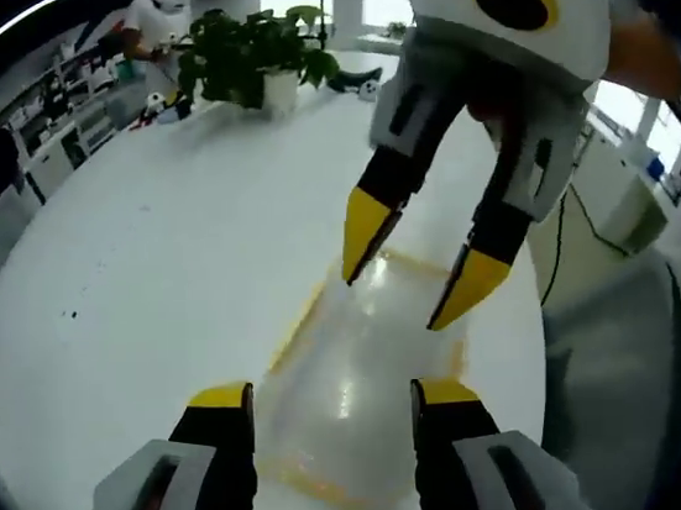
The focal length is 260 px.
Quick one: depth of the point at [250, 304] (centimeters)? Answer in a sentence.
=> Relative to the camera, the point at [250, 304] sits at a depth of 25.3 cm.
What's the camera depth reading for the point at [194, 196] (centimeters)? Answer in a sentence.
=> The camera's distance to the point at [194, 196] comes out to 35.9 cm.
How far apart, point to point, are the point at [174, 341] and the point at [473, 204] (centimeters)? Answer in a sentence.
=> Going straight from the point at [174, 341] to the point at [473, 204] covers 43.7 cm.
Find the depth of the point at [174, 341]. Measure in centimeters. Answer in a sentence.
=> The point at [174, 341] has a depth from the camera of 22.0 cm.
